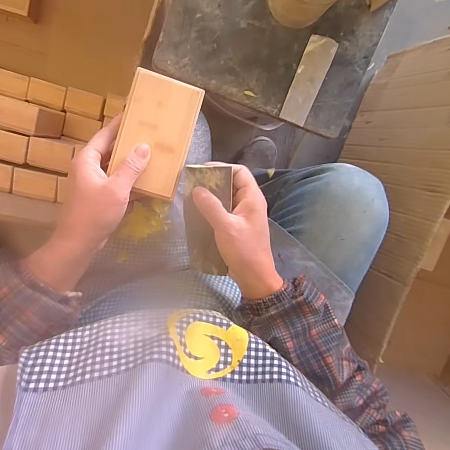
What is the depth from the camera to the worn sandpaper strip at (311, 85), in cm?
42.6
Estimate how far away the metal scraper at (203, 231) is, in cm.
34.5
